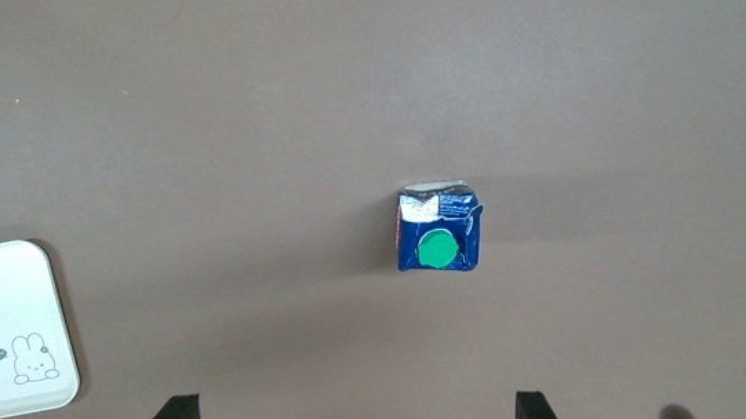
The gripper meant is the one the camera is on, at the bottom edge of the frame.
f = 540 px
**Question:** Distance and direction, both horizontal and vertical, from the gripper's aim to the milk in centimeters? Return JSON. Count right and down as positive.
**Answer:** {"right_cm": 5.2, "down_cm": -0.9}

**Question:** Guess how far the milk is from the lens. (in centimeters) Return JSON.
**Answer:** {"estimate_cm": 45.0}

